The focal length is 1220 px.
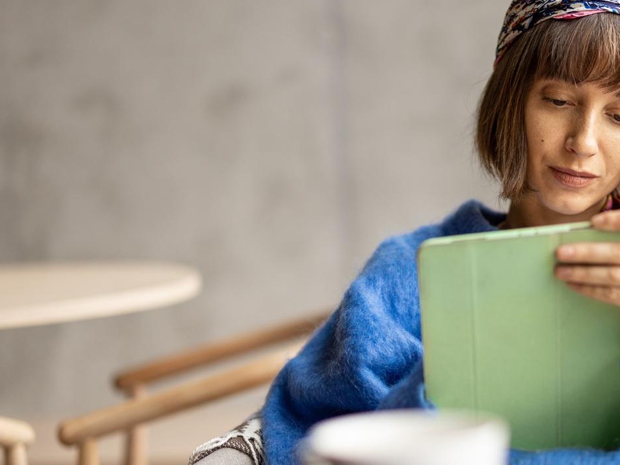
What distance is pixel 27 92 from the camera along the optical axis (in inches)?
146

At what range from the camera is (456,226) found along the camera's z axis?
1740 mm

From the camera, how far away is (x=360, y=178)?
3.56 meters

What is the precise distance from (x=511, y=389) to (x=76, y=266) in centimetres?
210

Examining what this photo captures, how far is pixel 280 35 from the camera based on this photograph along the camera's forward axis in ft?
11.7

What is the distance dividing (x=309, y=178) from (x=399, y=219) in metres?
0.29

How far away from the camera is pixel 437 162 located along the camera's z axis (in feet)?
11.6

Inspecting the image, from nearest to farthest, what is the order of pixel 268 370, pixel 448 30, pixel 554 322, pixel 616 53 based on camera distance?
pixel 554 322, pixel 616 53, pixel 268 370, pixel 448 30

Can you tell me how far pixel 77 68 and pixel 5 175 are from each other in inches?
15.1

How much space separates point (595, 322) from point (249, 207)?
252 cm

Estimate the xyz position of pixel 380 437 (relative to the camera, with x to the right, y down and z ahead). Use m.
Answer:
(0.04, 0.11, 0.66)

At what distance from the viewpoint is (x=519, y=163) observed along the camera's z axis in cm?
165

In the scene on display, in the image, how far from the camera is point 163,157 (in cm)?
366

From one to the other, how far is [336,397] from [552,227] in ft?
1.66

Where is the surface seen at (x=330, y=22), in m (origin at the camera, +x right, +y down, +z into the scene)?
(0.06, -0.61, 3.55)

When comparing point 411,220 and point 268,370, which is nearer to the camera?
point 268,370

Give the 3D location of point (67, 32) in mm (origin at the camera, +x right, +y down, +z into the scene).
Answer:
(-705, -584, 3688)

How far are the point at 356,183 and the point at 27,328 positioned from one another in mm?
1078

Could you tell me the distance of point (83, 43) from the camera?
3.68m

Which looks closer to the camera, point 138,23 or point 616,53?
point 616,53

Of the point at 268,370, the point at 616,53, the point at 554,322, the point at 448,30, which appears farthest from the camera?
the point at 448,30

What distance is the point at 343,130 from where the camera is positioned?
11.7ft
